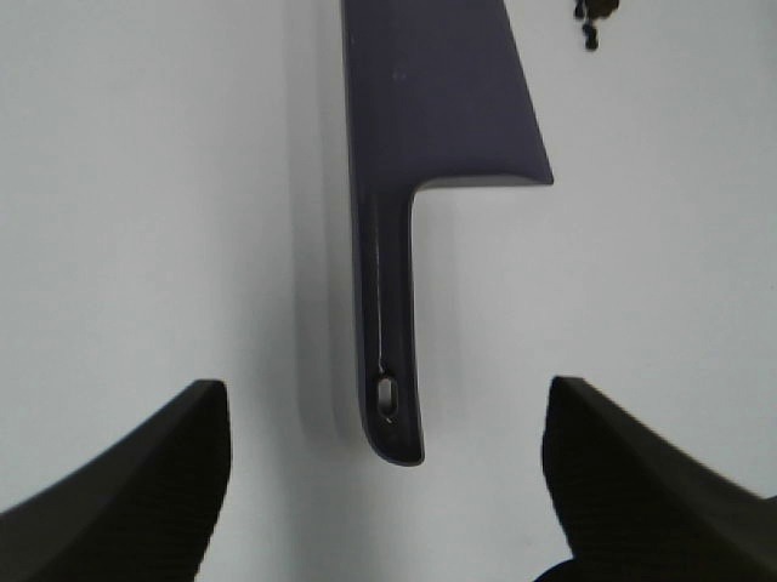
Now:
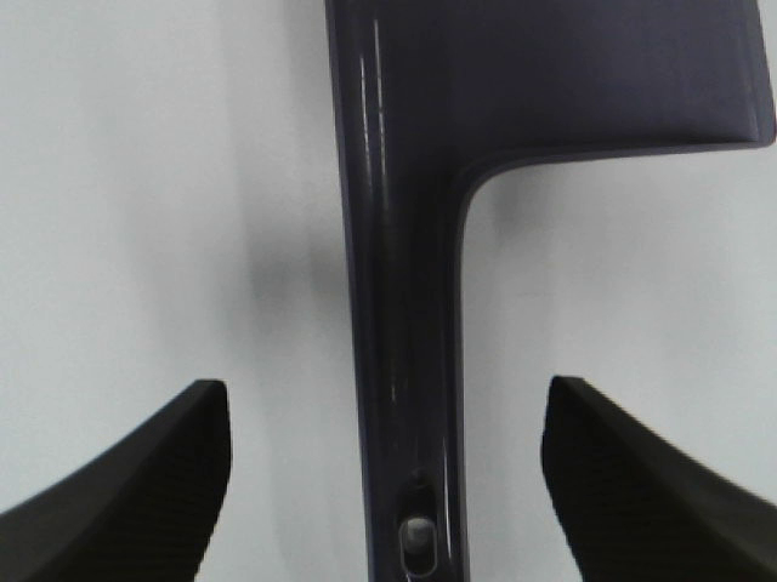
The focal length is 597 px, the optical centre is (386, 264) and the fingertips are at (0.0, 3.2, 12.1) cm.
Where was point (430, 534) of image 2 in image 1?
[393, 388]
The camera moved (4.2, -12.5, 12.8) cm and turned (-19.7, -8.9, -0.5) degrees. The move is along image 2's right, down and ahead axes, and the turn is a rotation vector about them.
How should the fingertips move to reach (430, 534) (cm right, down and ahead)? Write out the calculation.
Match in image 1: (393, 388)
Lens distortion: small
With the camera's turn undone = (393, 388) rotated by (19.7, 8.9, 0.5) degrees = (487, 181)
Parallax in y = 181 - 534 = -353 px
Pixels from centre = 181 - 264 = -83 px
Depth = (focal length * move down - pixels from centre * move ahead) / parallax = (597 * (-12.5) - (-83) * 12.8) / (-353) = (-7462.5 - (-1062.4)) / (-353) = -6400.1 / (-353) = 18.1 cm
Right of the camera = (x - centre x) * depth / focal length = (430 - 386) * 18.1 / 597 = 1.3 cm
Down from the camera = (y - centre y) * depth / focal length = (534 - 264) * 18.1 / 597 = 8.2 cm
From the fingertips = (right, down, depth) - fingertips = (1.3, 8.2, 18.1) - (0.0, 3.2, 12.1) = (1.3, 5.0, 6.0) cm
Between the fingers? no
